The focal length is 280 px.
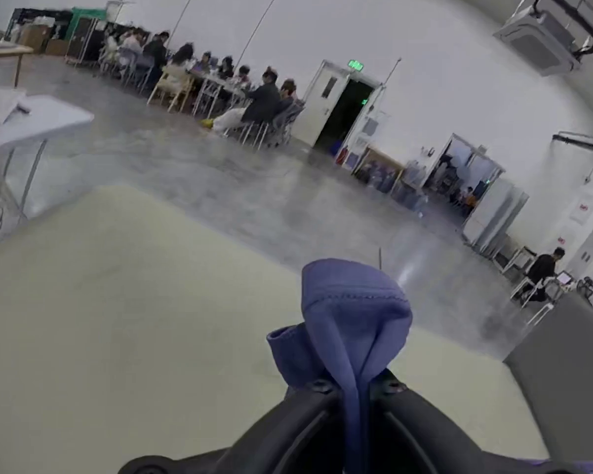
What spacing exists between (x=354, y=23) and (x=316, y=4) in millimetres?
1088

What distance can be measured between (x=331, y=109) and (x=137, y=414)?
22.484 feet

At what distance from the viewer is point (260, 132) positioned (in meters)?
4.634

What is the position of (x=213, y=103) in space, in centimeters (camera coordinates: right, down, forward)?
(-156.3, -233.6, 456.1)

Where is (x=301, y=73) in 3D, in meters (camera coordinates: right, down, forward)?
(-0.050, -3.919, 6.080)

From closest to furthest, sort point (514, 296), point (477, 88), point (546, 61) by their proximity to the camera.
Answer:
point (546, 61)
point (514, 296)
point (477, 88)

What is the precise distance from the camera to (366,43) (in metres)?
5.451

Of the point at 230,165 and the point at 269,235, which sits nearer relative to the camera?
the point at 269,235

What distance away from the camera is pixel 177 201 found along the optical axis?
6.946 feet

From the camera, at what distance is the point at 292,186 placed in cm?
360.4

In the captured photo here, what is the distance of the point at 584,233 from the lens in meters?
4.470

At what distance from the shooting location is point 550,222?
570.3 cm

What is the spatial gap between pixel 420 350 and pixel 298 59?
690.6cm

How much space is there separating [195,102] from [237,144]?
1.602m

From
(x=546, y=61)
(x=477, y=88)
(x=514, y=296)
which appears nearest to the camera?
(x=546, y=61)

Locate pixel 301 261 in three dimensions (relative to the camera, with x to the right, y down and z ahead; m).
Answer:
(0.039, 0.184, 2.146)

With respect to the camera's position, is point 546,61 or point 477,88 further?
point 477,88

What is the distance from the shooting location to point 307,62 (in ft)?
19.484

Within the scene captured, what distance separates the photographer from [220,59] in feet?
20.649

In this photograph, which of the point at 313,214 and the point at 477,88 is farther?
the point at 477,88

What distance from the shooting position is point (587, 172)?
484.1 cm

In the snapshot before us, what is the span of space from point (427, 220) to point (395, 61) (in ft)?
12.676

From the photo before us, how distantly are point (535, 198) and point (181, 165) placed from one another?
26.722 feet
